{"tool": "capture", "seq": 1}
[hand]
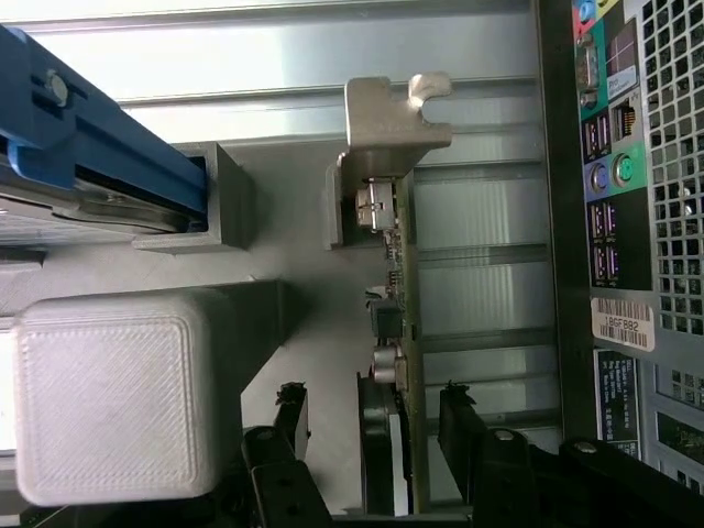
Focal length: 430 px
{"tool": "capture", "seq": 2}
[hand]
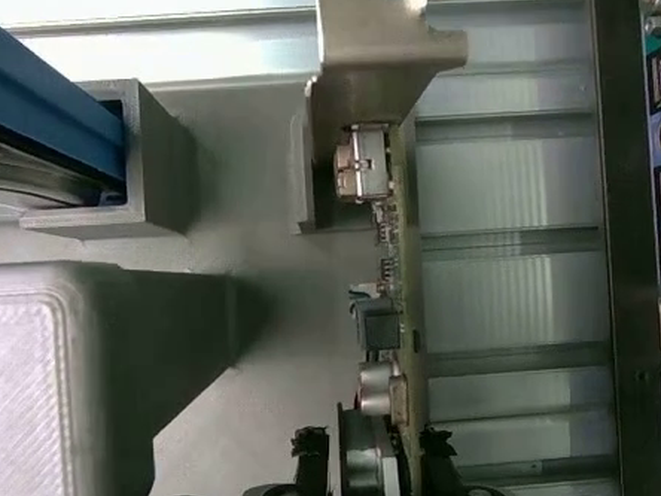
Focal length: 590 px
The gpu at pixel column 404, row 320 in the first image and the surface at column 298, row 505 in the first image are 6.1cm apart.
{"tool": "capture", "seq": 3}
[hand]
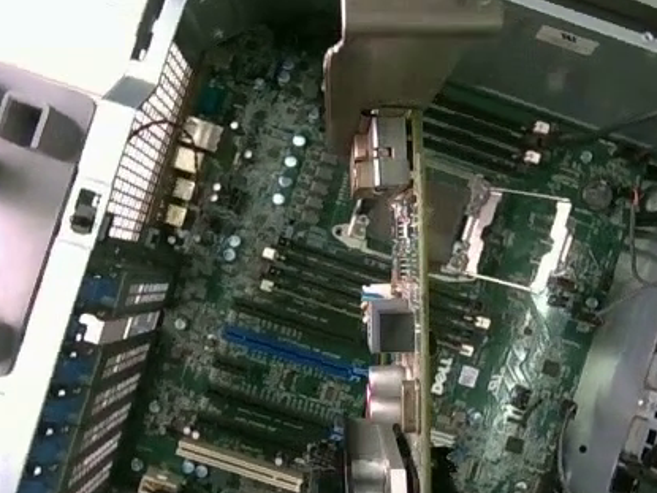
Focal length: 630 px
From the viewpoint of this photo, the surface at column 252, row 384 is 42.1cm away.
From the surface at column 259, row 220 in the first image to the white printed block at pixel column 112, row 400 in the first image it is 14.9cm.
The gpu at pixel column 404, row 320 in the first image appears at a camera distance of 12.5cm.
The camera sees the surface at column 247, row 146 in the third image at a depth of 42.9cm.
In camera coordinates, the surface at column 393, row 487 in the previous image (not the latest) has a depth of 11.6cm.
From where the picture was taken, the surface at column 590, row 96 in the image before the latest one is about 19.5cm away.
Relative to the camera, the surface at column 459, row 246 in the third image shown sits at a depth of 42.2cm.
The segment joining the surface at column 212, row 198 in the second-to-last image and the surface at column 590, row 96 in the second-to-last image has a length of 13.1cm.
